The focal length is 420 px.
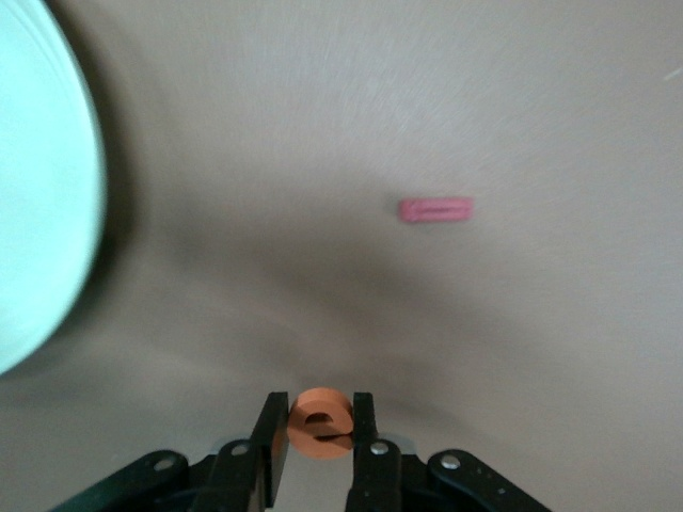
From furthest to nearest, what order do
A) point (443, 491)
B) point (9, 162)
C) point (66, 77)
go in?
point (9, 162) > point (66, 77) > point (443, 491)

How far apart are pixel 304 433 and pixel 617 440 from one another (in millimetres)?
142

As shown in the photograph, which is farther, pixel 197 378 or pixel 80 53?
pixel 197 378

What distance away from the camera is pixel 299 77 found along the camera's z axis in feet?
0.499

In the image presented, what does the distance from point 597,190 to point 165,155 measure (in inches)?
6.57

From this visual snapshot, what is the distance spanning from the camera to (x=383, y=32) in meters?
0.148

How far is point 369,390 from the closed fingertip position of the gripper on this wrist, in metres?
0.027

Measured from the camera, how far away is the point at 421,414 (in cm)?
18.2

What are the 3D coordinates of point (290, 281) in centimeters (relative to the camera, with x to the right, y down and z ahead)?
(-2.2, 0.8, 17.0)

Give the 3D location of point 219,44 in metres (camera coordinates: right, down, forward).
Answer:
(-0.046, -0.079, 0.150)

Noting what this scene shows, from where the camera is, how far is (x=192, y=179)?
16.1 cm

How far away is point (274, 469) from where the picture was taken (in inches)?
5.23

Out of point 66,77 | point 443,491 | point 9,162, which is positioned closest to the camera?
point 443,491

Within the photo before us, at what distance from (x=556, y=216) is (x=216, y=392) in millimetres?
160

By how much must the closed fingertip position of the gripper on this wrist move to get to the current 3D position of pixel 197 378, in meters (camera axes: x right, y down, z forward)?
(-0.054, -0.011, 0.016)

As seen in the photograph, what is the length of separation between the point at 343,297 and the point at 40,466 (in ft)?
0.543

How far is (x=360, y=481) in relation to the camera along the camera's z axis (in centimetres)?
9.6

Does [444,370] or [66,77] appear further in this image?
[444,370]

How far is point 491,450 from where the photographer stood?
0.185 metres

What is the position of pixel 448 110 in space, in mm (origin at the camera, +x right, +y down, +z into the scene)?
(39, -56, 153)

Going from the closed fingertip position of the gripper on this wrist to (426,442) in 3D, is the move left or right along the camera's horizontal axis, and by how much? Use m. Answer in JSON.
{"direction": "right", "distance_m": 0.047}

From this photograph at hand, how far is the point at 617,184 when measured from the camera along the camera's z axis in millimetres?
157

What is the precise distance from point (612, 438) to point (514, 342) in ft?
0.216

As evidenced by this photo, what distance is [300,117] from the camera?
6.11 inches

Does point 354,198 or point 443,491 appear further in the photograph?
point 354,198

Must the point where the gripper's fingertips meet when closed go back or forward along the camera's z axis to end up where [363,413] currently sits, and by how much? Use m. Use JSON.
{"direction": "back", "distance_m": 0.022}

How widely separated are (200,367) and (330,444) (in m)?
0.069
